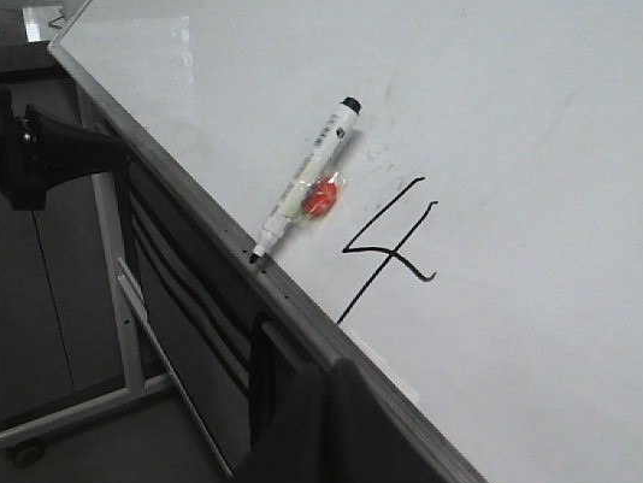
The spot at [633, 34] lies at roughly 32 centimetres from the camera.
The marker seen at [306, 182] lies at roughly 39 centimetres from the camera.
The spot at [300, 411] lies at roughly 9 centimetres from the camera.
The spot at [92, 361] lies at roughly 128 centimetres from the camera.
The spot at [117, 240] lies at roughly 112 centimetres from the camera.
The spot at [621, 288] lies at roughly 27 centimetres from the camera.
